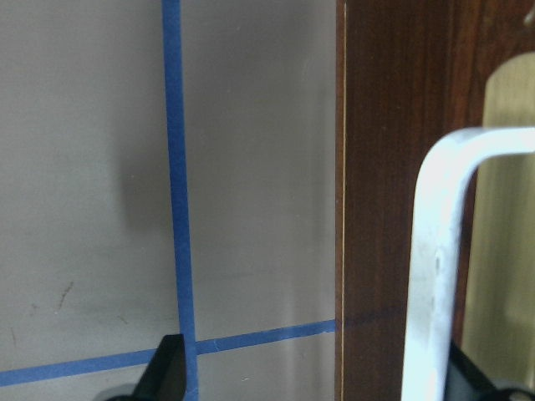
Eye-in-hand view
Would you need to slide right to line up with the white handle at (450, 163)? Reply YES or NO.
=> YES.
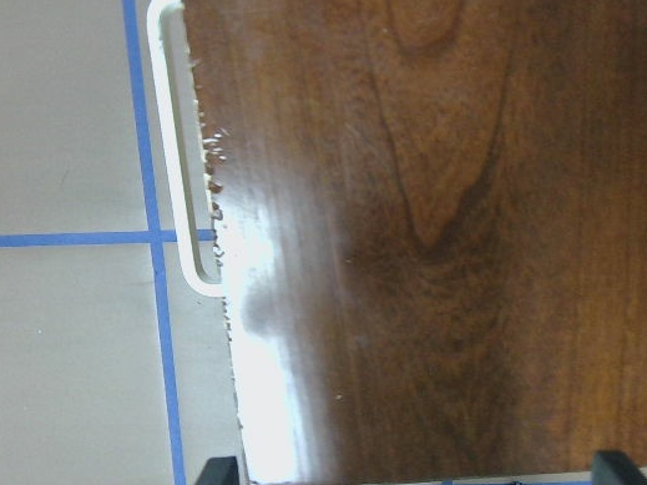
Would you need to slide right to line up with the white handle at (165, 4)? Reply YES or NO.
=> NO.
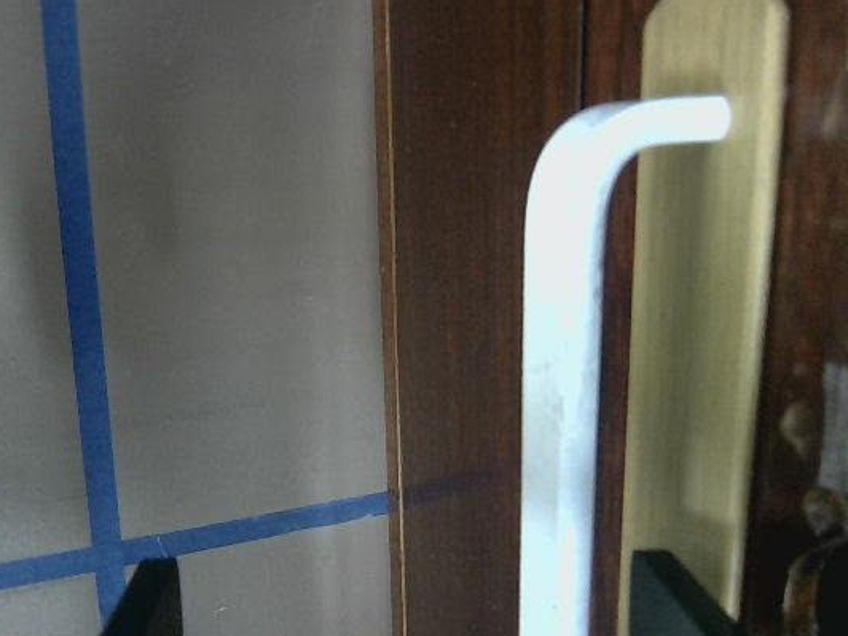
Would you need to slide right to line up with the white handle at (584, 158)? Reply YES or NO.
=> YES.
